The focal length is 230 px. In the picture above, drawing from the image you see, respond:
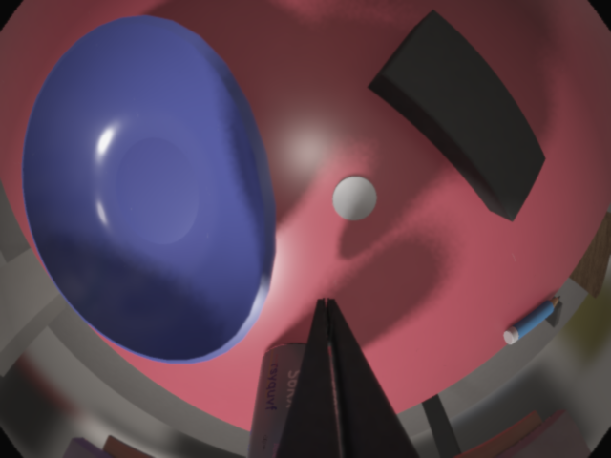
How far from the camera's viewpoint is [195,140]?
0.091 meters

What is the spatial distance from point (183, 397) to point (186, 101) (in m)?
0.292

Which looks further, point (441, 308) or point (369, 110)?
point (441, 308)

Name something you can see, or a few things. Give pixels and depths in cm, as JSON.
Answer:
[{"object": "marker", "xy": [530, 321], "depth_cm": 13.7}, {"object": "box", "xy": [463, 113], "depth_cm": 6.9}, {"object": "bowl", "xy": [151, 191], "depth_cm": 10.0}, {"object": "coin", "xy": [354, 197], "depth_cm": 10.5}, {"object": "can", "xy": [276, 398], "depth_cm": 9.8}]

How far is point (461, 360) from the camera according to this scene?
16.4 centimetres

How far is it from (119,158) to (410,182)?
0.158 meters

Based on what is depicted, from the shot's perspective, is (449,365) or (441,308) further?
(449,365)

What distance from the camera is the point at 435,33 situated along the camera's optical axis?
57 millimetres

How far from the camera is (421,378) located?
0.169 meters

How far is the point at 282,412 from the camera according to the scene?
0.292ft

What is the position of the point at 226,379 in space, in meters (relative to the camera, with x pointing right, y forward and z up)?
(-0.071, 0.163, -0.135)

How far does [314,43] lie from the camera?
8.0 cm

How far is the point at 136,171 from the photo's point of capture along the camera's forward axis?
0.095 metres

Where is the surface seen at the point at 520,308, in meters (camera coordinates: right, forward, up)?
(0.218, 0.144, -0.081)

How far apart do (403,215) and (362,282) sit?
1.76 inches

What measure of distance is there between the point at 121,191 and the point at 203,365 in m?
0.153

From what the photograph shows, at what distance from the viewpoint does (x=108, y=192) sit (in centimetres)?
9.8
